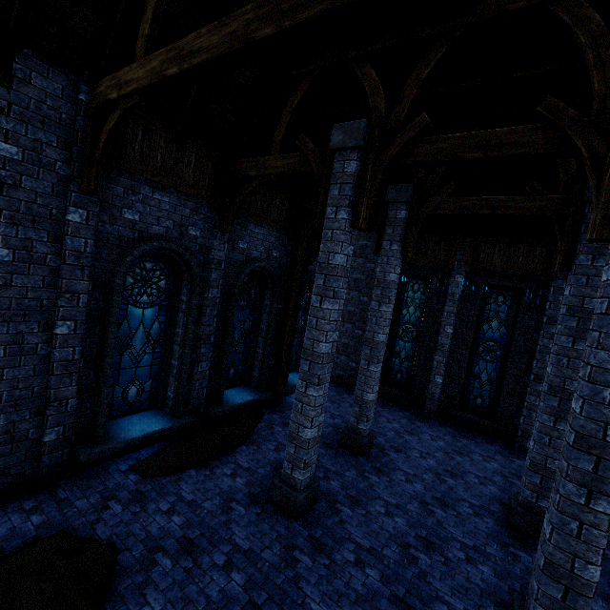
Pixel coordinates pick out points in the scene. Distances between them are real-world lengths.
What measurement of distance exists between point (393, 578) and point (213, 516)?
3148 millimetres

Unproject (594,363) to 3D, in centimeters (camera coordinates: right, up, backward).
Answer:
(341, -69, -359)

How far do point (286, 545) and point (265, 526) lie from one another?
0.51 meters

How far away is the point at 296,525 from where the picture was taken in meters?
5.57

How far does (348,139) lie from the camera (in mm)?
5301

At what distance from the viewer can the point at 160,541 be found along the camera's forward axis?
481 centimetres

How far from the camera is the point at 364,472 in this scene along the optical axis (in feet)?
24.8

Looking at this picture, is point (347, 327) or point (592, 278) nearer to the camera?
point (592, 278)

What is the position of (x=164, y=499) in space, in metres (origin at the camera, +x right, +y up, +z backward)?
(-2.61, -3.61, -5.66)

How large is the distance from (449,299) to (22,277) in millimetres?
12006

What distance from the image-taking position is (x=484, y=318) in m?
11.3

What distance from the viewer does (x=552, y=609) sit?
12.2 feet

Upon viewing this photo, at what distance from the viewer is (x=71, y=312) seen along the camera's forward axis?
210 inches

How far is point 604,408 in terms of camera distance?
11.5 ft

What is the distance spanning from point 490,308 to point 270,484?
9681mm

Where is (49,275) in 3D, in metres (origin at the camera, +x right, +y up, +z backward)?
(-4.24, 0.48, -5.05)

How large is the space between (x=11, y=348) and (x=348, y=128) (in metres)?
6.60

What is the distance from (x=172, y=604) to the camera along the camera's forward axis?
3.96m

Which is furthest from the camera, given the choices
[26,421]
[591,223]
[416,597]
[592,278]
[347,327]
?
[347,327]

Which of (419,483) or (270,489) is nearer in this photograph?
(270,489)

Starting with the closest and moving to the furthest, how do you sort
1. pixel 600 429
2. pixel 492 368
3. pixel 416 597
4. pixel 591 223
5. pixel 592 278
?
pixel 600 429 < pixel 591 223 < pixel 416 597 < pixel 592 278 < pixel 492 368

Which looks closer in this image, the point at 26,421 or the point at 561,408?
the point at 26,421

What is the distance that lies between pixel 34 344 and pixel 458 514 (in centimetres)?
886
